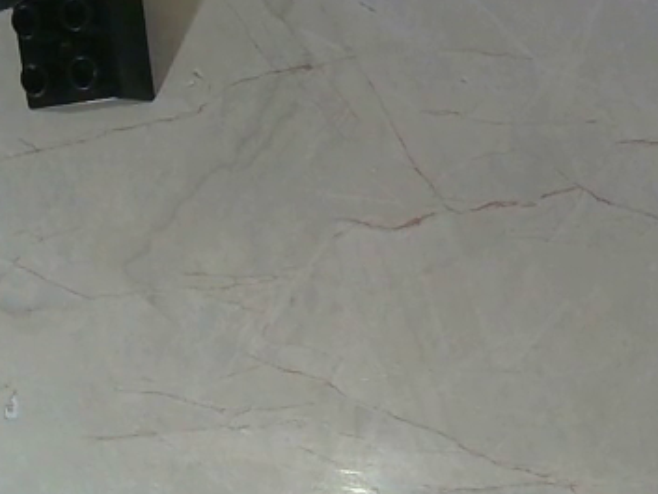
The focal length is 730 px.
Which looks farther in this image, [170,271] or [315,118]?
[170,271]

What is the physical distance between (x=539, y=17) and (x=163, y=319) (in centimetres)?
14.5

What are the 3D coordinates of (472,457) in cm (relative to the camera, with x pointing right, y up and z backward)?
(4.3, -6.3, -21.6)

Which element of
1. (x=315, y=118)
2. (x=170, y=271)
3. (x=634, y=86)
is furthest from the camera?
(x=170, y=271)

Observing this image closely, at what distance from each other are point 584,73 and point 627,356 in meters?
0.08

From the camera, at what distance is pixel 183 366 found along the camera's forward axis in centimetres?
23.9

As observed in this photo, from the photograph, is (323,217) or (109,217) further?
(109,217)

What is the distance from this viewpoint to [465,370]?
21.2 cm

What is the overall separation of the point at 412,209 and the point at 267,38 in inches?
2.56

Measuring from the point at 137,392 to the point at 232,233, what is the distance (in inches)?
2.58

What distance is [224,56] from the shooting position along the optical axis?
0.719 ft

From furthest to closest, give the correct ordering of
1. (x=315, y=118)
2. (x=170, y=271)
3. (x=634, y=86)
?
(x=170, y=271) → (x=315, y=118) → (x=634, y=86)

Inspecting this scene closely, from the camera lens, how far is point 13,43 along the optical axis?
239 millimetres

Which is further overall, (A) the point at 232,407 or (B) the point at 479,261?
(A) the point at 232,407

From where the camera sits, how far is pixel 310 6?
210mm

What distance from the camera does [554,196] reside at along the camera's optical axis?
7.80 inches

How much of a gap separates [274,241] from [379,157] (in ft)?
0.13

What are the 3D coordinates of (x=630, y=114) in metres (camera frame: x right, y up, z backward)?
(0.079, 0.035, -0.190)

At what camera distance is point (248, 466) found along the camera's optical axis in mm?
238

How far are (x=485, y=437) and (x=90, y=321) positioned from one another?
0.439 feet

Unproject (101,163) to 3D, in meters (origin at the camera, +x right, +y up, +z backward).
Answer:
(-0.072, 0.027, -0.236)

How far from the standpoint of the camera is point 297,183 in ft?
0.72

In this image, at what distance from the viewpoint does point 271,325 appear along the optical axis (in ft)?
0.75
